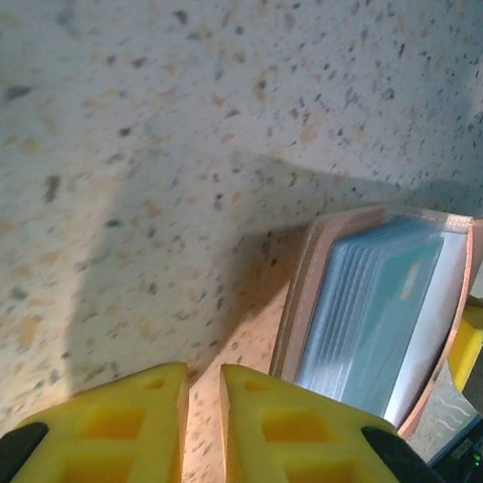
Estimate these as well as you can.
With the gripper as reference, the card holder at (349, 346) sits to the right.
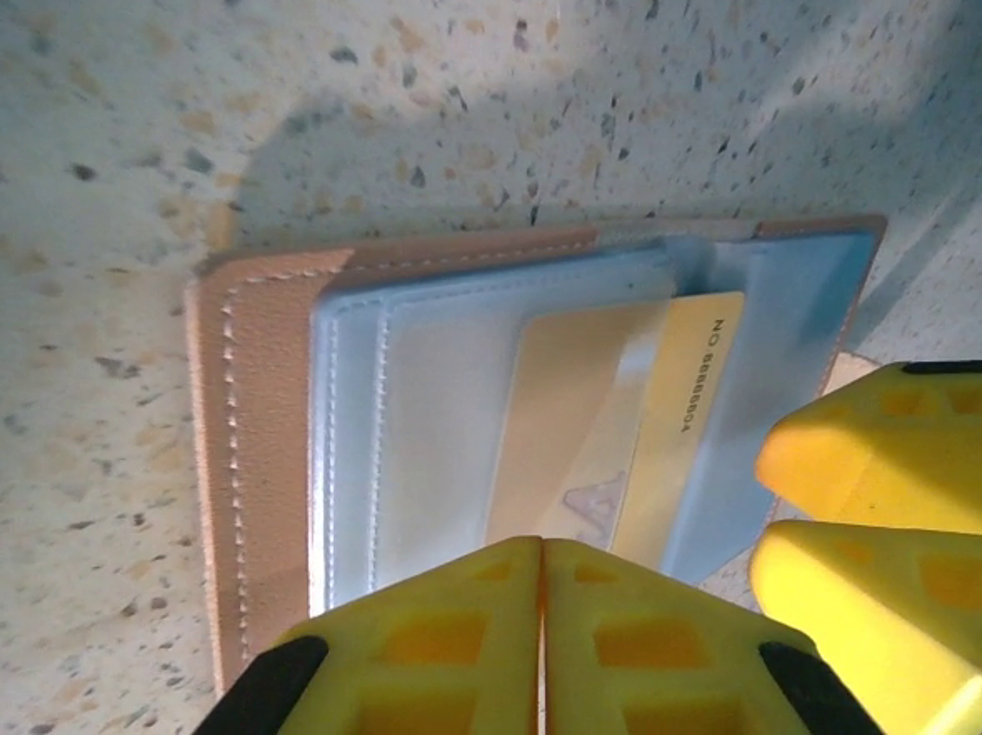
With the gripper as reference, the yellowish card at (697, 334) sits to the right.
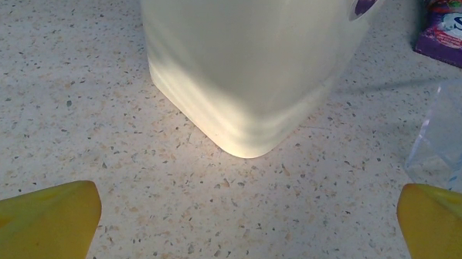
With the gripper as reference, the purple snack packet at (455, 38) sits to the right.
